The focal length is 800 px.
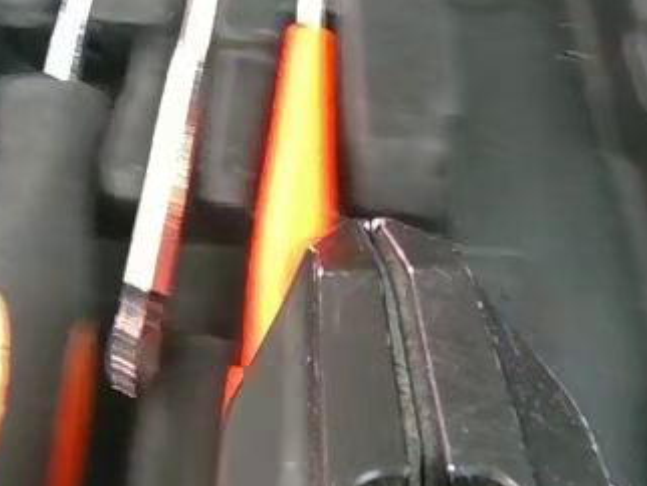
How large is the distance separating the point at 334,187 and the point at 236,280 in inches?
0.83

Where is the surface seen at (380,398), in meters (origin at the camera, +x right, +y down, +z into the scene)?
(0.004, 0.012, 0.063)

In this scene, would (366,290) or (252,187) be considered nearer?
(366,290)

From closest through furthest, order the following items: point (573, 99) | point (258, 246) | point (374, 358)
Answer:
point (374, 358) < point (258, 246) < point (573, 99)

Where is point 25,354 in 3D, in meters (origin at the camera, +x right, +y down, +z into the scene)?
(-0.039, 0.014, 0.102)

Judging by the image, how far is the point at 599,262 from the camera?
13.1cm

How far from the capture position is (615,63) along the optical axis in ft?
0.469

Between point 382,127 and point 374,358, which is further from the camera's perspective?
point 382,127

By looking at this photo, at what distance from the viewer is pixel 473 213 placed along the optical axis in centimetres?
13.5

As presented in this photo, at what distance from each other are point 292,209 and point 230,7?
1.64 inches

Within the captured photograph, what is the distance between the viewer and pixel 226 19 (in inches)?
5.21

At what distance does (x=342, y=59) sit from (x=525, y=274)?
0.152ft

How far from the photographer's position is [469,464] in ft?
0.194

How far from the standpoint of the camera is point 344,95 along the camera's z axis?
12.7 cm

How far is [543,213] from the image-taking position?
13.5 cm

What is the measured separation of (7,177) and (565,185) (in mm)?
91

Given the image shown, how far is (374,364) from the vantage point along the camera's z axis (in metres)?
0.065
